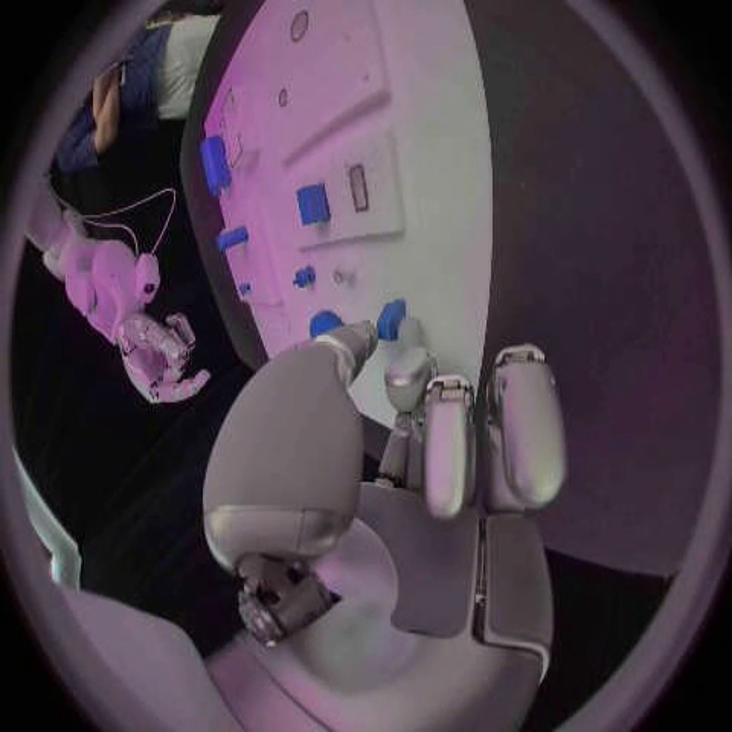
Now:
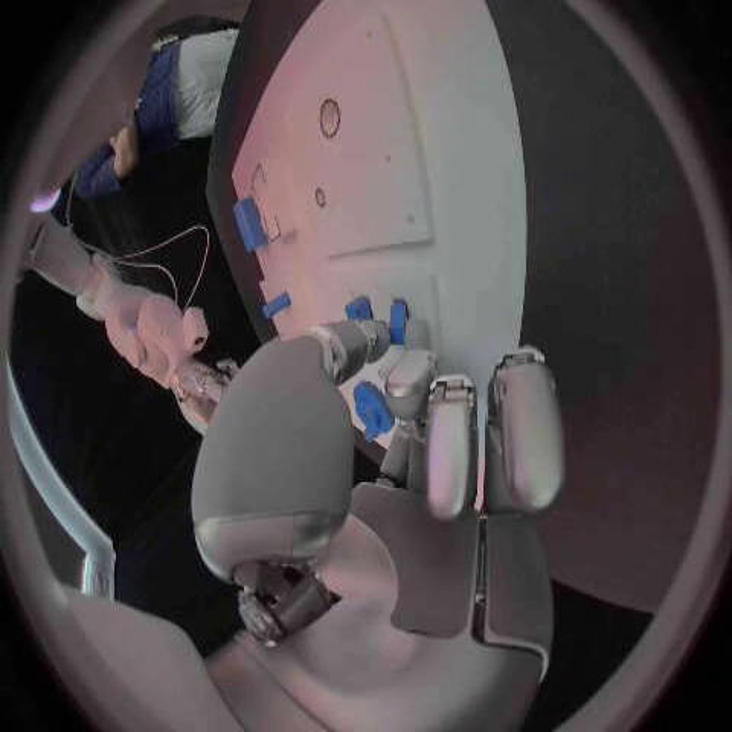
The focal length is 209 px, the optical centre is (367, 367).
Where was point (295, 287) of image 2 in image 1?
[253, 216]
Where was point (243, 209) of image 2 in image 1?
[210, 144]
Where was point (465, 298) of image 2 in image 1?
[429, 148]
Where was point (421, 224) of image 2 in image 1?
[378, 82]
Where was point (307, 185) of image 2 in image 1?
[272, 93]
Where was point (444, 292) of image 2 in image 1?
[405, 148]
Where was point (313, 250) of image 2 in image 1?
[272, 164]
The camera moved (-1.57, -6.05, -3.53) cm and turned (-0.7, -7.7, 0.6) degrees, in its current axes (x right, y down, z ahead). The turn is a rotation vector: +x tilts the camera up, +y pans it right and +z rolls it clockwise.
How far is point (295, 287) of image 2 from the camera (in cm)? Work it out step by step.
Match in image 1: (253, 216)
Lens distortion: too large to triangulate
Estimated depth: about 25.1 cm
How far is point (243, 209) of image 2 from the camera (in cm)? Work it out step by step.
Match in image 1: (210, 144)
Lens distortion: too large to triangulate
Estimated depth: about 21.3 cm
